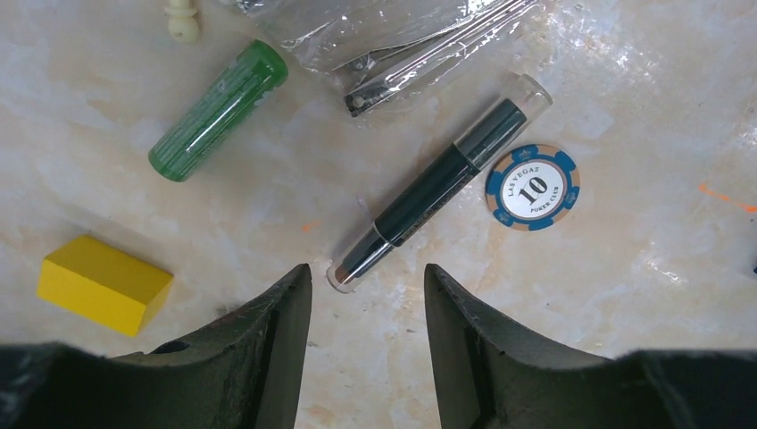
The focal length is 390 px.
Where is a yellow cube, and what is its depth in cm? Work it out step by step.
Pixel: (98, 281)
Opposite edges: (87, 317), (117, 250)
Span in the image = √((117 - 87)² + (317 - 250)²) = 73 px
True span ≈ 3.4 cm
Distance = focal length × true span / span in the image = 390 × 3.4 / 73 = 18.2 cm
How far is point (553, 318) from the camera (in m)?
0.199
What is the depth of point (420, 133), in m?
0.165
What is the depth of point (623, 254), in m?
0.181
